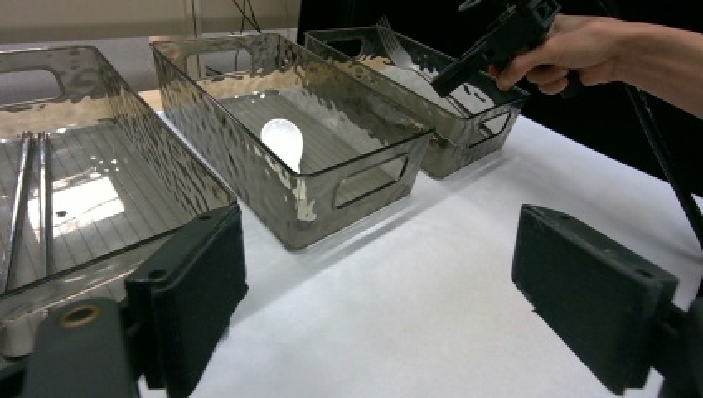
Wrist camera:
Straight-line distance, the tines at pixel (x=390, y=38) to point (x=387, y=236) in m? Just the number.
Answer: 0.368
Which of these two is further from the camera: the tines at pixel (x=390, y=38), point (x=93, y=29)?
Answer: point (x=93, y=29)
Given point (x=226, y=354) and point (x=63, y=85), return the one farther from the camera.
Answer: point (x=63, y=85)
